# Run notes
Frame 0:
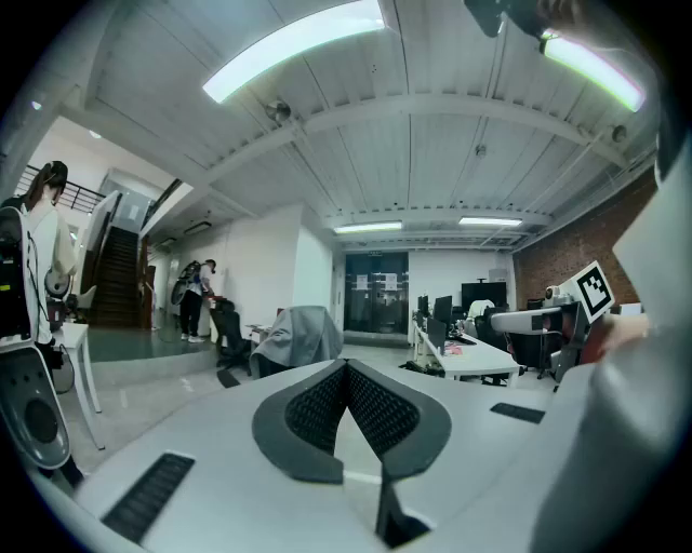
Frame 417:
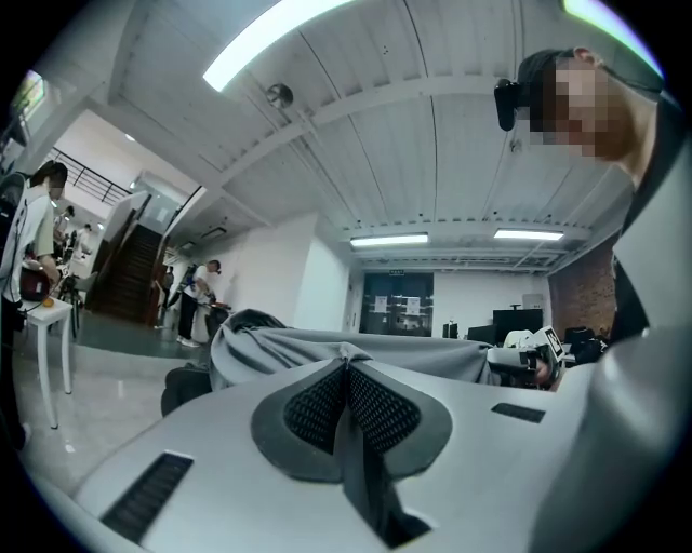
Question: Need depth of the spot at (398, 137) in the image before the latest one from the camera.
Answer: The depth is 1.40 m.

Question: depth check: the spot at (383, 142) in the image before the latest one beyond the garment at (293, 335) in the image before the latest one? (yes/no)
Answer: yes

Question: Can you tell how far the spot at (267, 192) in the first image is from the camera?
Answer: It's 2.43 m away.

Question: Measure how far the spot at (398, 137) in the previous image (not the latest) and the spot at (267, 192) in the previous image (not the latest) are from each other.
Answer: Around 2.15 m, point to point.

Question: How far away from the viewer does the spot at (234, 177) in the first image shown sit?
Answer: Roughly 1.98 m from the viewpoint.

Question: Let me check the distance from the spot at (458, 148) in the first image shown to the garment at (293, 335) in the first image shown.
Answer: I get 2.45 m.

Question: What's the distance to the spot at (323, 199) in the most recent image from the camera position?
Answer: Estimated at 2.34 m.

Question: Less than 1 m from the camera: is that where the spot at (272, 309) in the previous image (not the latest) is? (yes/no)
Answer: no

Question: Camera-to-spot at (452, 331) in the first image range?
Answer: That's 1.82 m.

